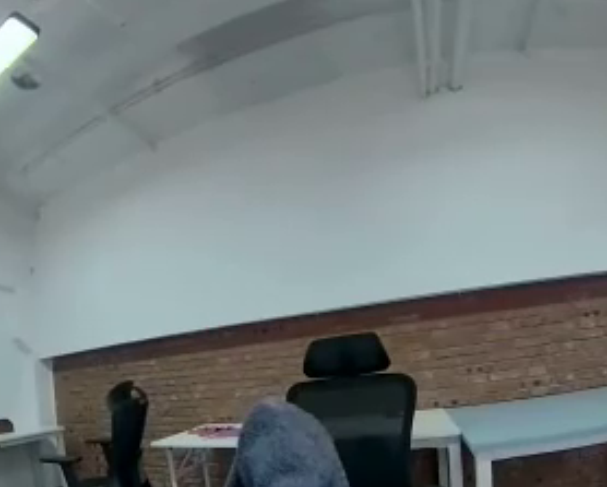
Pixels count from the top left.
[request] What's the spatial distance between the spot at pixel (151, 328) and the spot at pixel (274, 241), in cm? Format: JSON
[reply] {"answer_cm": 110.0}
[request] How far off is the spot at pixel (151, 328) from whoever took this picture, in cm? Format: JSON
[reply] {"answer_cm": 220.5}
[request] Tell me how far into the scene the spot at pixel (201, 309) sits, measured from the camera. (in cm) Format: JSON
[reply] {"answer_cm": 212.9}
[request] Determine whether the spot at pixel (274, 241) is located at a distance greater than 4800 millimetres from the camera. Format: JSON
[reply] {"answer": false}
